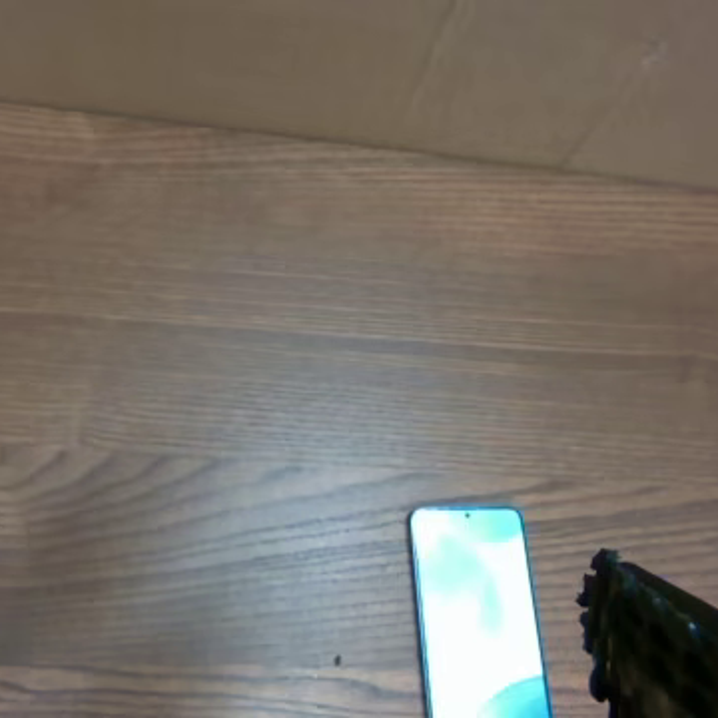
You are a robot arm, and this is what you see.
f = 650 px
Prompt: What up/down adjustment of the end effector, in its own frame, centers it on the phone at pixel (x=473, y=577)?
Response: It's 226 mm down.

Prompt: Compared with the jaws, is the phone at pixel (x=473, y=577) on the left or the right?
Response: Right!

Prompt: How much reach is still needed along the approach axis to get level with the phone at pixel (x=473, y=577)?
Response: Around 232 mm forward.

